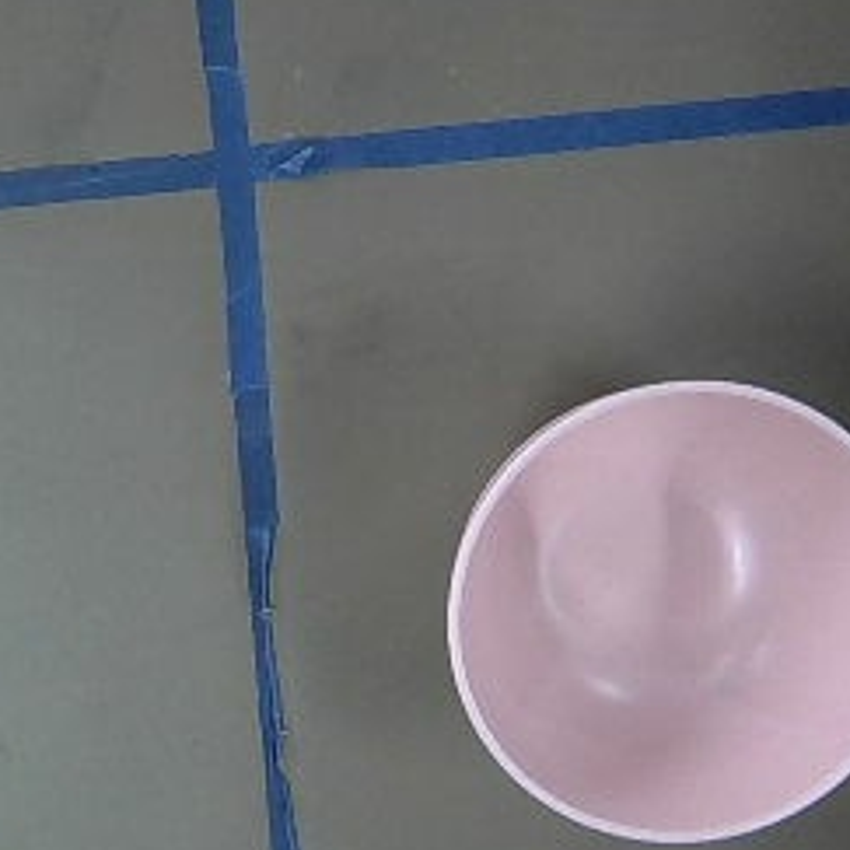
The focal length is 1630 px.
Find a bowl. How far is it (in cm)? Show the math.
Location: (687, 585)
Endpoints: (687, 383), (687, 841)
Size in the image = 841 - 383 = 458 px
True size ≈ 11.8 cm
Depth = focal length · true size / size in the image = 1630 · 11.8 / 458 = 42.0 cm
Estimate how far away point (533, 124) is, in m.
0.440
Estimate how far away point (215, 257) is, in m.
0.447
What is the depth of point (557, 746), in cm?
43.2
